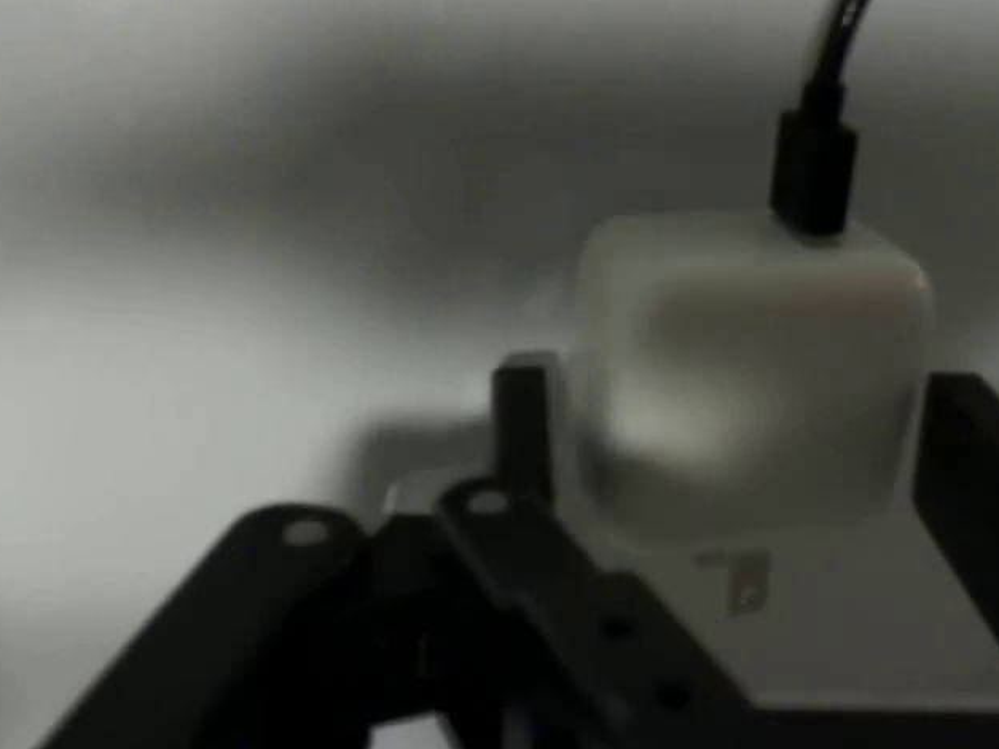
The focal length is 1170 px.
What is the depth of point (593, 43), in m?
0.165
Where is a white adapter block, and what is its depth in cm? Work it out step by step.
Position in the image: (752, 368)
Edge pixels: (560, 376), (924, 376)
Span in the image = 924 - 560 = 364 px
True span ≈ 5.0 cm
Depth = focal length * true span / span in the image = 1170 * 5.0 / 364 = 16.1 cm
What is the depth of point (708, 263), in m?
0.151
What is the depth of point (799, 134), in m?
0.165
